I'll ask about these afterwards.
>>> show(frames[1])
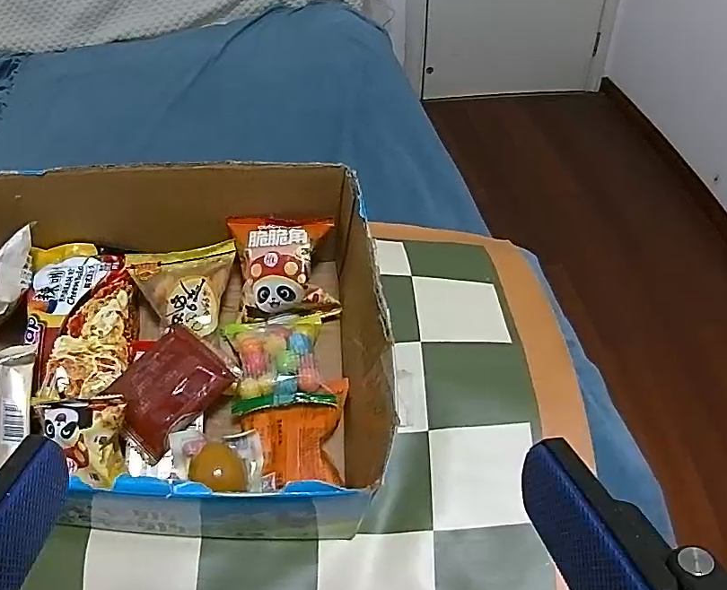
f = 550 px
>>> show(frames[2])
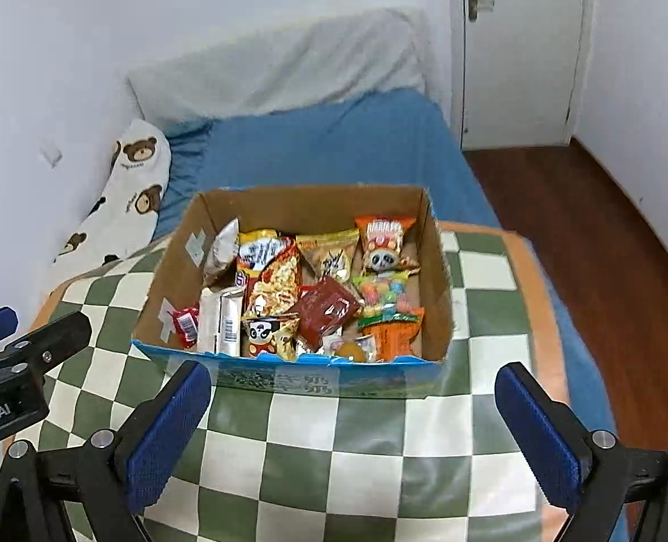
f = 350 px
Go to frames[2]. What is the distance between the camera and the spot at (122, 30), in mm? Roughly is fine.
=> 1217 mm
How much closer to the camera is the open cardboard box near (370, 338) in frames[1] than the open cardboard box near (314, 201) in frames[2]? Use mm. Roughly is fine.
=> 126 mm
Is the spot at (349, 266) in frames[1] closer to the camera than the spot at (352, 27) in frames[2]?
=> Yes
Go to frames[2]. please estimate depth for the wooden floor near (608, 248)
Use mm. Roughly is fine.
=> 1373 mm
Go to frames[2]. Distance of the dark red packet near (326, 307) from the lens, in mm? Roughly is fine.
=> 423 mm
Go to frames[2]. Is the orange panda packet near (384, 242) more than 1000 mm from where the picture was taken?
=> No
